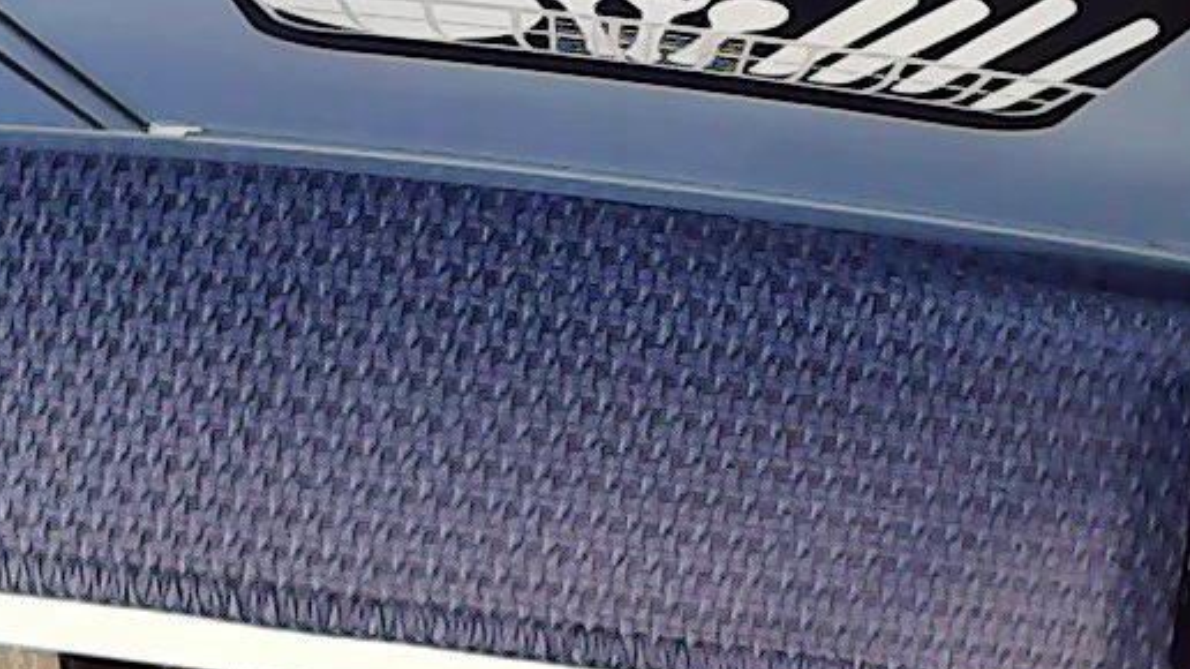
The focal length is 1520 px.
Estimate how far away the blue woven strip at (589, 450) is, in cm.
32.1
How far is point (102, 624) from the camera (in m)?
0.323
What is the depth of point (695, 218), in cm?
30.7
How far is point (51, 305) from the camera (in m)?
0.308
